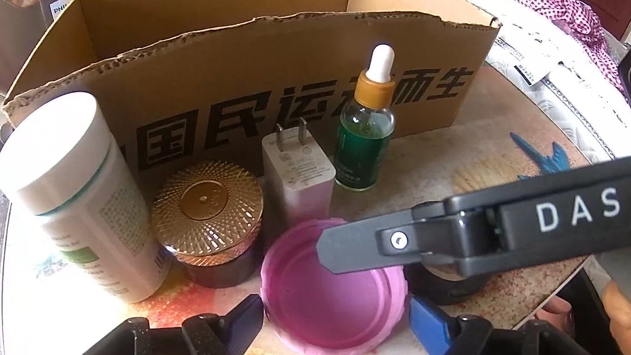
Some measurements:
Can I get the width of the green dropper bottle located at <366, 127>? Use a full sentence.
From the image, the width of the green dropper bottle located at <366, 127> is estimated at 3.2 cm.
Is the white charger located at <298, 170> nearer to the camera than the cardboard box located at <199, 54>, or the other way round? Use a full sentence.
Between the cardboard box located at <199, 54> and the white charger located at <298, 170>, the lens is nearest to the cardboard box.
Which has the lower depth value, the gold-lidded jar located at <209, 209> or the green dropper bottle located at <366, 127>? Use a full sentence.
Of the gold-lidded jar located at <209, 209> and the green dropper bottle located at <366, 127>, the one in front from the camera's view is the gold-lidded jar.
